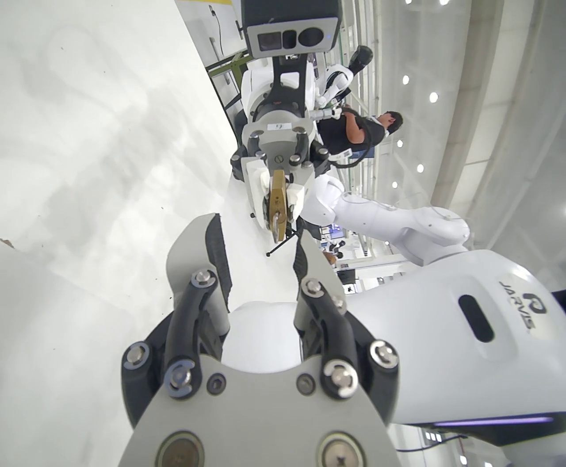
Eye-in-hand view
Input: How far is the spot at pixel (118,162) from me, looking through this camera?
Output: Approximately 9.4 inches.
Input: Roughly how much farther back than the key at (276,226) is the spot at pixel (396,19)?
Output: Approximately 142.6 inches.
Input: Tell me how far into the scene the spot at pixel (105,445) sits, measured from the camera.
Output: Approximately 6.4 inches.
